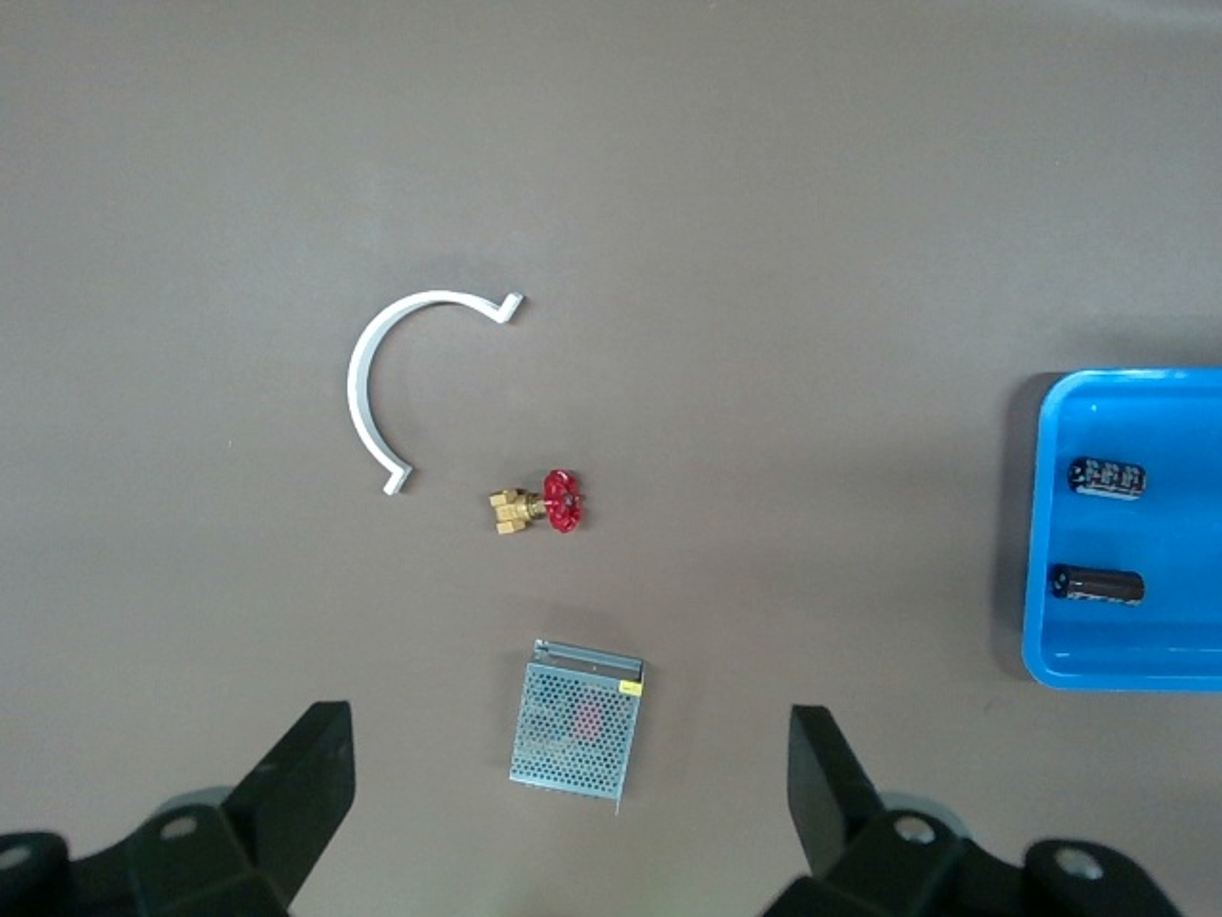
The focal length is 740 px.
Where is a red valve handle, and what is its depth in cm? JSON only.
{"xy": [562, 488], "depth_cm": 60.2}
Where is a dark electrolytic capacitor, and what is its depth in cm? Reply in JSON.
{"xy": [1072, 581], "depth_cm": 59.9}
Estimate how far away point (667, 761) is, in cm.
66.7
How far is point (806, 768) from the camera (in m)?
0.14
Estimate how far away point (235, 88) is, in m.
0.61
